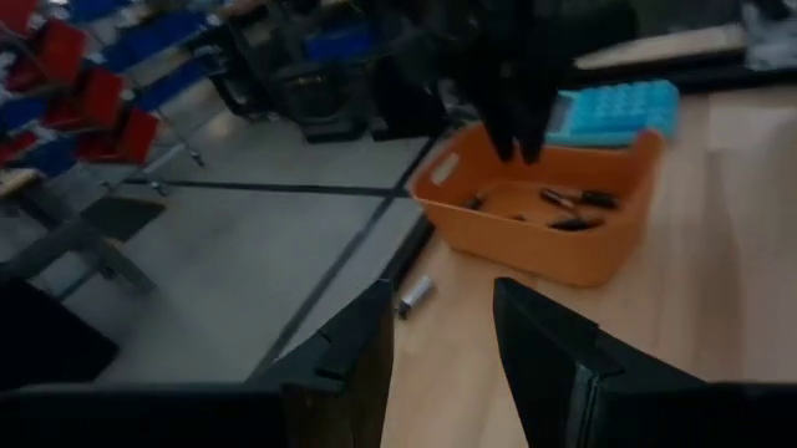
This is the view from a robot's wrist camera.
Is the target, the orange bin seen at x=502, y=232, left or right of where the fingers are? right
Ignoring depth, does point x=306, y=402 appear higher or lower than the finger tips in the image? lower
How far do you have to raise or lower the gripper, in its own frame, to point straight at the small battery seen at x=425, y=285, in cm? 13.2 centimeters down
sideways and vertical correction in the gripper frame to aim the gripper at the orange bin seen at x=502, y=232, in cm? 7.4 centimeters right / 6.4 centimeters down
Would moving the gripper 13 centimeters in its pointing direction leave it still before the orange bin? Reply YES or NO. YES
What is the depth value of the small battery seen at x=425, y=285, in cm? 39.3 centimeters
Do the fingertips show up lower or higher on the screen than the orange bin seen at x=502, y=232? lower
